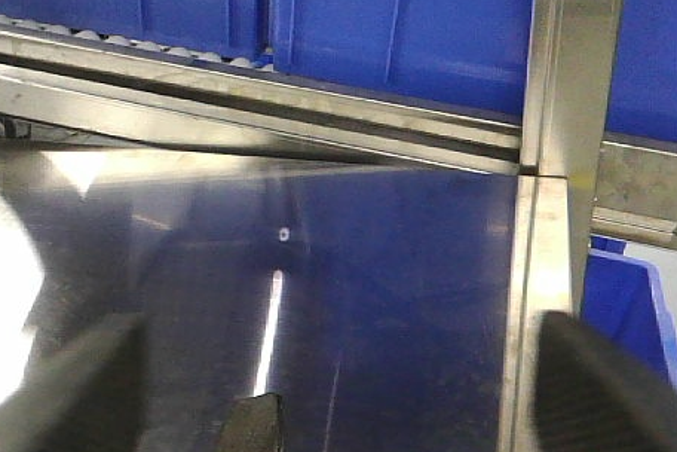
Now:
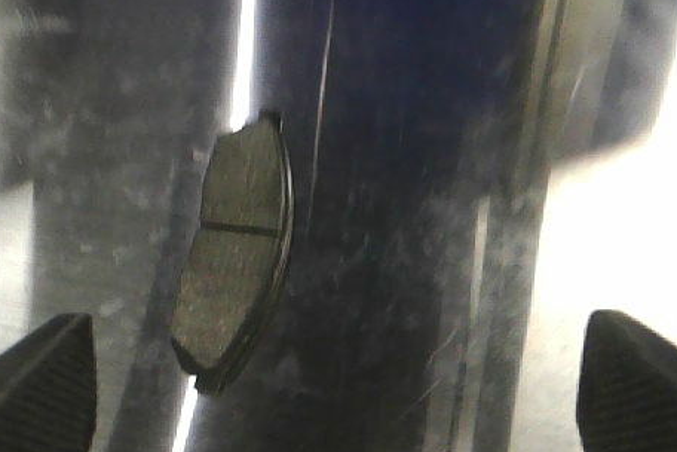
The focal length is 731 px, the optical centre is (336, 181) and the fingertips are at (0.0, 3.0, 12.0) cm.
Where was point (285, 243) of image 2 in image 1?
out of view
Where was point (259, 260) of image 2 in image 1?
out of view
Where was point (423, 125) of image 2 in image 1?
[385, 412]
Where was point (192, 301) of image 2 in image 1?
out of view
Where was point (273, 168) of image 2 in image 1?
[272, 426]
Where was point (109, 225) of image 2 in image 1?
out of view
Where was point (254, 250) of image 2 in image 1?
out of view
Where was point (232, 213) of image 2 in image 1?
out of view
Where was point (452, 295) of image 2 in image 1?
out of view
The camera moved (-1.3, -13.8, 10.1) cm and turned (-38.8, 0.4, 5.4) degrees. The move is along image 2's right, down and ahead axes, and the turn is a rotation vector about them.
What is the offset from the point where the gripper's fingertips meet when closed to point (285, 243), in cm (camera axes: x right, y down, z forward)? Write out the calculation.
In image 1: out of view, so can't triangulate
Depth ≈ 28.3 cm
Right of the camera = (x − centre x) × depth ÷ focal length = (285 − 336) × 28.3 ÷ 731 = -2.0 cm
Down from the camera = (y − centre y) × depth ÷ focal length = (243 − 181) × 28.3 ÷ 731 = 2.4 cm
Offset = (right, down, depth) − fingertips = (-2.0, 2.4, 28.3) − (0.0, 3.0, 12.0) = (-2.0, -0.6, 16.3) cm
Would the fingertips close on that exact spot? no
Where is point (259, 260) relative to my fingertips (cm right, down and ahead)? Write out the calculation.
In image 1: out of view, so can't triangulate
Depth ≈ 28.2 cm
Right of the camera = (x − centre x) × depth ÷ focal length = (259 − 336) × 28.2 ÷ 731 = -3.0 cm
Down from the camera = (y − centre y) × depth ÷ focal length = (260 − 181) × 28.2 ÷ 731 = 3.0 cm
Offset = (right, down, depth) − fingertips = (-3.0, 3.0, 28.2) − (0.0, 3.0, 12.0) = (-3.0, 0.0, 16.2) cm
Would the fingertips close on that exact spot? no
